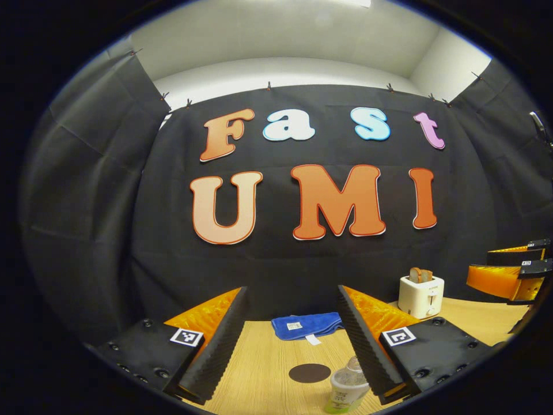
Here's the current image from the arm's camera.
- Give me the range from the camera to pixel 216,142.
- 31.5 inches
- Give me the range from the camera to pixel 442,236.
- 21.5 inches
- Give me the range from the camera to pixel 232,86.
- 42.6 inches
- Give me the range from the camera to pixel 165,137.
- 33.4 inches
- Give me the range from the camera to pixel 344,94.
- 31.6 inches
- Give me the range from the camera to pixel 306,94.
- 33.2 inches
